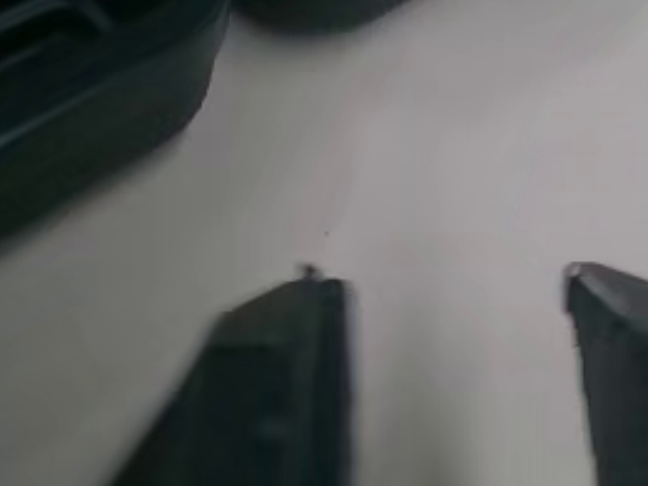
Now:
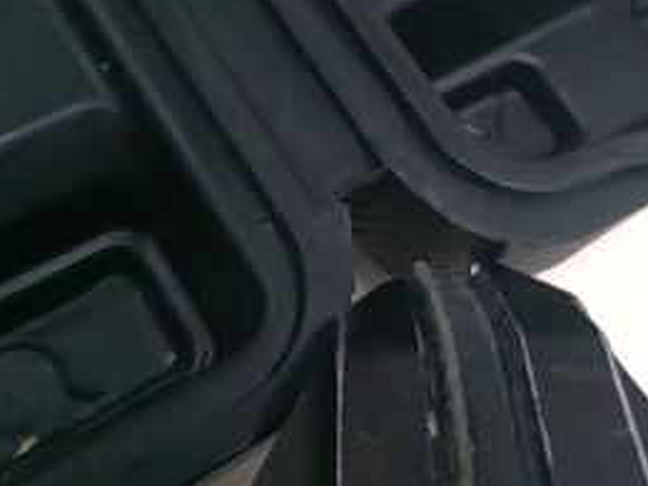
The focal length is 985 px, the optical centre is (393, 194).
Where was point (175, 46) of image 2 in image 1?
out of view
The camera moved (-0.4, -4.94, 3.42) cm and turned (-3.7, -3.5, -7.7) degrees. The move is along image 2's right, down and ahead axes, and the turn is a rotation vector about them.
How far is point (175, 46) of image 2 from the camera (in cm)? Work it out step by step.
Match in image 1: out of view, so can't triangulate
Depth by eye ~ 10.2 cm
